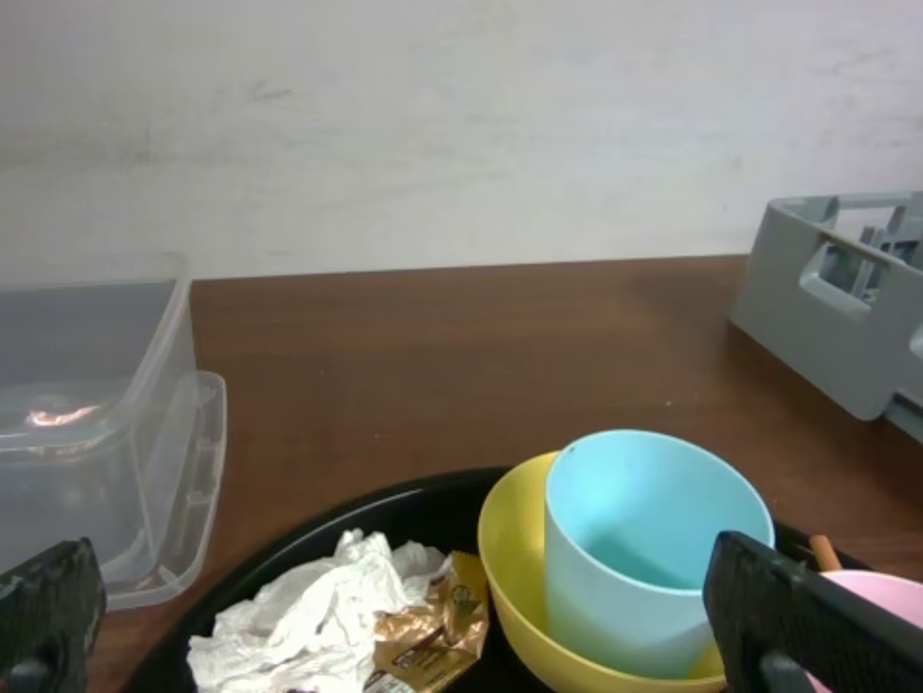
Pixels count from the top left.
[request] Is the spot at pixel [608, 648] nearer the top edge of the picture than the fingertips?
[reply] no
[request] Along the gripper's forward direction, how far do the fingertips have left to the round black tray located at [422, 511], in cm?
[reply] 18.8 centimetres
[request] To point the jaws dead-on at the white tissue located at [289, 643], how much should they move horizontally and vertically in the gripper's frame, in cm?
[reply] 4.4 centimetres to the left, then 12.9 centimetres down
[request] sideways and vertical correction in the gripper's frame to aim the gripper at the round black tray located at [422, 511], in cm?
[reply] 0.7 centimetres to the right, then 15.0 centimetres down
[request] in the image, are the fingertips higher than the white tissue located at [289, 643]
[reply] yes
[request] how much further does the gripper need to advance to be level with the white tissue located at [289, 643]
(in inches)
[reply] 3.5 inches
